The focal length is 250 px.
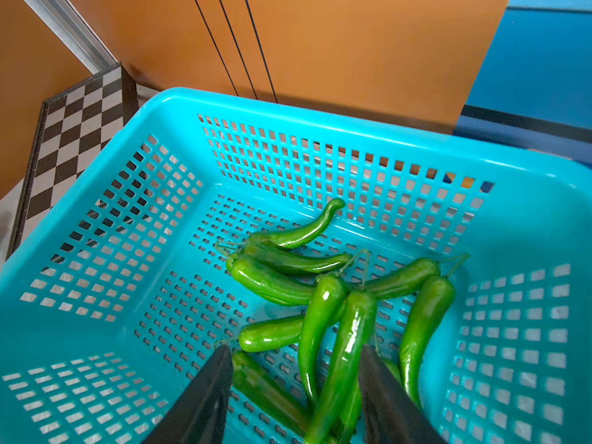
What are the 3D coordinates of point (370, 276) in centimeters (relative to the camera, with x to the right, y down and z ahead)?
(6.8, 4.7, 23.0)

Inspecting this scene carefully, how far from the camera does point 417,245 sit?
22.2 cm

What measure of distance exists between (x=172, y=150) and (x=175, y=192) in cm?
4.3

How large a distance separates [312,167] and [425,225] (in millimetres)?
103

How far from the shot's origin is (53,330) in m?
0.213

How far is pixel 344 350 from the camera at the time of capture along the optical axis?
0.165m

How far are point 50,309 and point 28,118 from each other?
41.2 cm

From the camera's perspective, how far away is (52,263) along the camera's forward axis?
206 mm

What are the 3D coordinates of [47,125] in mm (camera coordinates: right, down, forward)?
(-409, -148, 401)

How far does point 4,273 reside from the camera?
0.621 feet

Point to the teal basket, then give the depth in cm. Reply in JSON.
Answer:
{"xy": [330, 120], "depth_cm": 18.2}

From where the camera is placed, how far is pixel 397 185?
0.620 feet

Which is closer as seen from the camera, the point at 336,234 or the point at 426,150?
the point at 426,150

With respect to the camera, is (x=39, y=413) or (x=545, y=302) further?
(x=39, y=413)

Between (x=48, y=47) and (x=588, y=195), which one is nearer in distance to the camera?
(x=588, y=195)

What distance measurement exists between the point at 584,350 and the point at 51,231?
1.109ft

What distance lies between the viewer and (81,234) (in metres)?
0.218

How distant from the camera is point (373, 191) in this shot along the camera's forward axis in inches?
8.02
